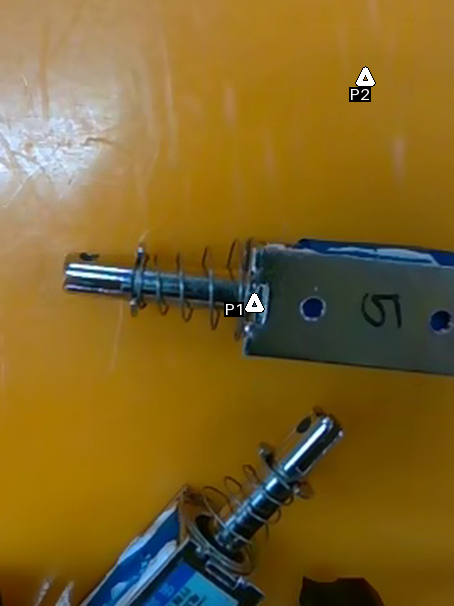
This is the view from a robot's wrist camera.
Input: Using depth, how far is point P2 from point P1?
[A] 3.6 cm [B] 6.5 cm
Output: A
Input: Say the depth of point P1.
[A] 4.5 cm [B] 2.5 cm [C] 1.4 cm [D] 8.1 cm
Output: D
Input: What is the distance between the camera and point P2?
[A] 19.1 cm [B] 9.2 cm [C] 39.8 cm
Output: B
